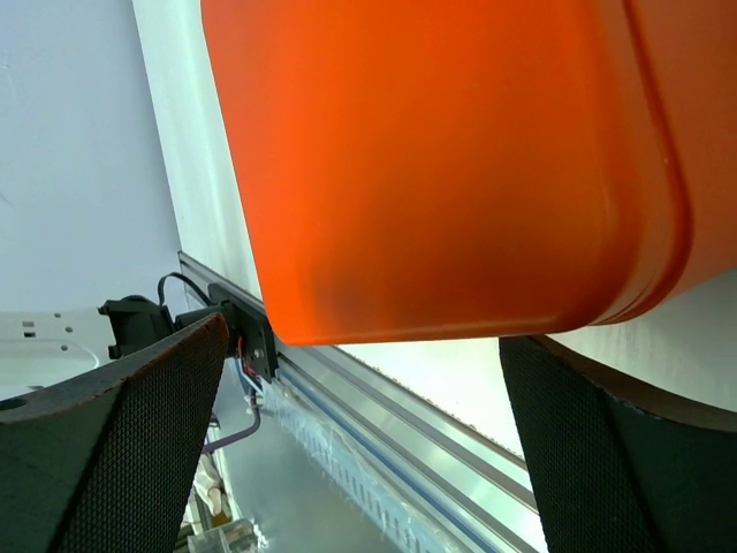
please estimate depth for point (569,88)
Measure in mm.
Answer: Its depth is about 74 mm.
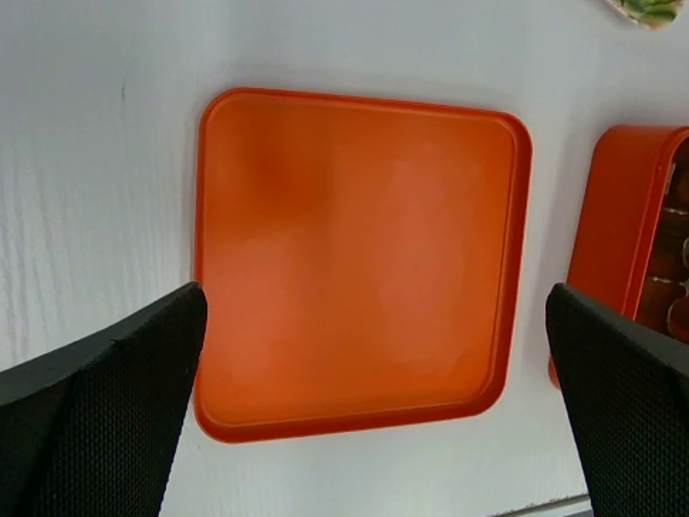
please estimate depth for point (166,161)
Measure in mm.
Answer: Its depth is about 274 mm.
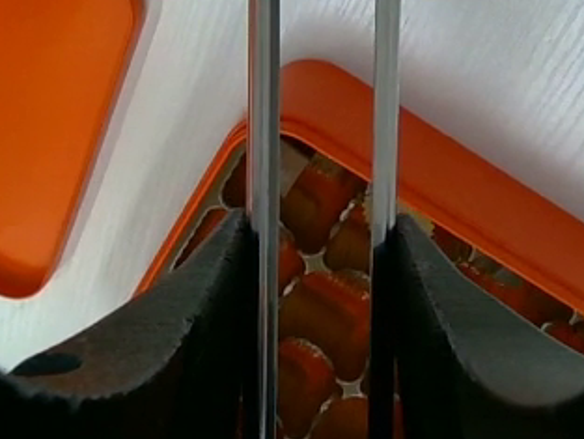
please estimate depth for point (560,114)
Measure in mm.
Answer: Its depth is about 266 mm.
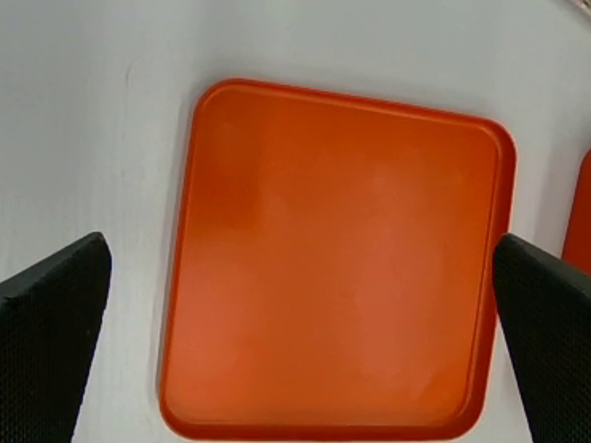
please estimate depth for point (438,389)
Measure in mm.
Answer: Its depth is about 370 mm.
